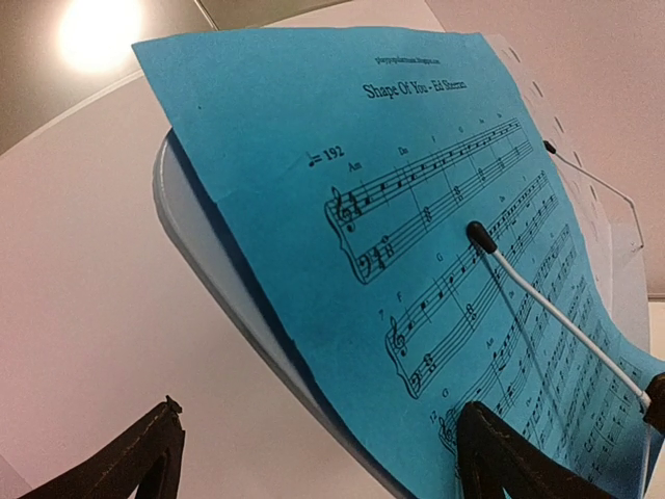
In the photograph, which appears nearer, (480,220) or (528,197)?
(480,220)

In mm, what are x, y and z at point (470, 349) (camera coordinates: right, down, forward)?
(48, 35, 106)

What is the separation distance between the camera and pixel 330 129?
3.88 inches

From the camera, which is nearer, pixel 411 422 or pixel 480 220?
pixel 411 422

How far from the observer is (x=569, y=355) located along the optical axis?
147mm

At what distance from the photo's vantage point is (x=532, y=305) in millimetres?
136

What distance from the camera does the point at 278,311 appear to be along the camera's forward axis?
0.076 m

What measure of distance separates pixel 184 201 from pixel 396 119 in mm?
79

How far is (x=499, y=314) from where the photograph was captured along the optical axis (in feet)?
0.394

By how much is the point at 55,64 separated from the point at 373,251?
24.71 inches

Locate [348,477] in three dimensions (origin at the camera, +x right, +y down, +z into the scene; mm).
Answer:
(45, 402, 516)

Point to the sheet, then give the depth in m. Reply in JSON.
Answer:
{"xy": [416, 239], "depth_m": 0.105}

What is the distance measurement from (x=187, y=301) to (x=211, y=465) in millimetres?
243

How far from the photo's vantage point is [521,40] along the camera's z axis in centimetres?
58.5

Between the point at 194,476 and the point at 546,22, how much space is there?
1012 mm

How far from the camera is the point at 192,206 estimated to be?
72 millimetres

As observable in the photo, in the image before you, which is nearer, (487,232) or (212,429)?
(487,232)

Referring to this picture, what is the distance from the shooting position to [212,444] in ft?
1.409
